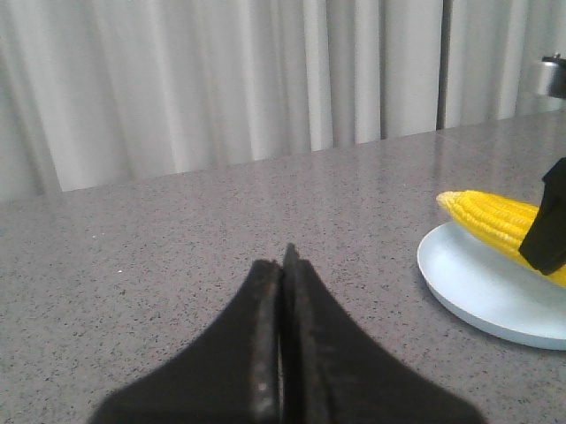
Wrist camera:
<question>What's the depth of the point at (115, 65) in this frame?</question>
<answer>67.3 centimetres</answer>
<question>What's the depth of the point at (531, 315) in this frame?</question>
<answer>34.7 centimetres</answer>
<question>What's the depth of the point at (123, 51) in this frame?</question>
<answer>66.4 centimetres</answer>
